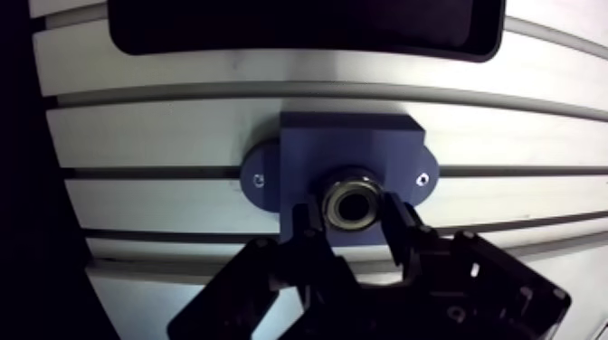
<question>Need depth of the small screw at (259, 179) from the camera. (Unit: cm) Digits only.</question>
<answer>19.7</answer>
<question>Which is closer to the camera if you compare the surface at (94, 232) and the bearing at (351, 203)?</question>
<answer>bearing at (351, 203)</answer>
<question>How far into the scene is the surface at (493, 130), counting from the camera, in cm? Digits only.</question>
<answer>19.6</answer>
<question>Could you estimate how far the surface at (586, 125) is from the camera, in cm? Digits only.</question>
<answer>19.5</answer>
